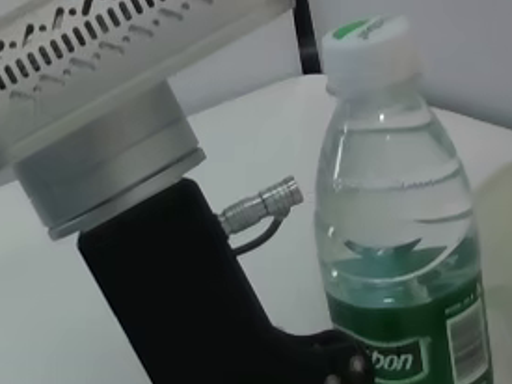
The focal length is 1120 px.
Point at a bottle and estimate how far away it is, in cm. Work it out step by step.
Location: (395, 219)
Opposite edges: (319, 258), (478, 239)
Span in pixels = sqrt((478 - 319)**2 + (258 - 239)**2) = 160 px
Physical span ~ 5.8 cm
Distance from the camera = focal length * physical span / span in pixels = 1120 * 5.8 / 160 = 40.6 cm
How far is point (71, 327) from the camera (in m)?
0.66
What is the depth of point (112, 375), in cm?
59.7
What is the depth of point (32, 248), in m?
0.78
